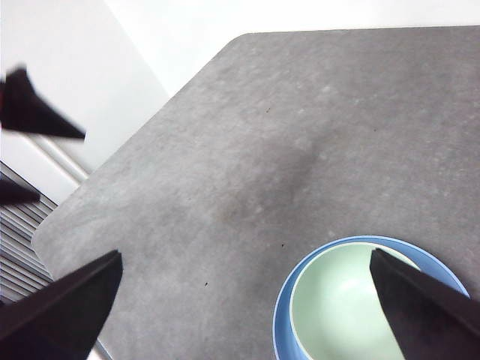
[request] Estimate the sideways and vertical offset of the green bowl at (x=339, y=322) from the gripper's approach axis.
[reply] right 10.2 cm, then down 21.1 cm
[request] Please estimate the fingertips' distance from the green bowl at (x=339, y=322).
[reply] 30.0 cm
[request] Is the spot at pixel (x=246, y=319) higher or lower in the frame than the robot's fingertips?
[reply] lower
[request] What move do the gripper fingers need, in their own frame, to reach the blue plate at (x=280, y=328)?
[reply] right 3.8 cm, then down 22.1 cm, then forward 18.9 cm
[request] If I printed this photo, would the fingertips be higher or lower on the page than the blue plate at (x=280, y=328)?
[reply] higher
